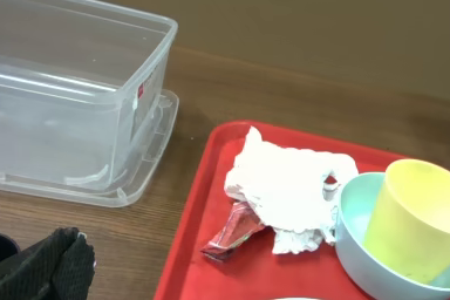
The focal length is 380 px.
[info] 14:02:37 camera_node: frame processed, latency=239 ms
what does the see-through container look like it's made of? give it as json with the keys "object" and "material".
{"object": "clear container", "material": "plastic"}
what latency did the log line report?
the log line reported a latency of 239 ms.
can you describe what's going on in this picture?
a red tray sits on a wooden table, holding a crumpled white napkin, a piece of wrapper and a yellow cup inside a pale blue bowl. to the left there's a clear container resting on what looks like its lid. part of a dark gripper pokes in at the lower left.
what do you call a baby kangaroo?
a joey
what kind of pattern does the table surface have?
brown wood grain
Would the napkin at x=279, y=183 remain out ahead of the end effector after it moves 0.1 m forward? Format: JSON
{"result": true}
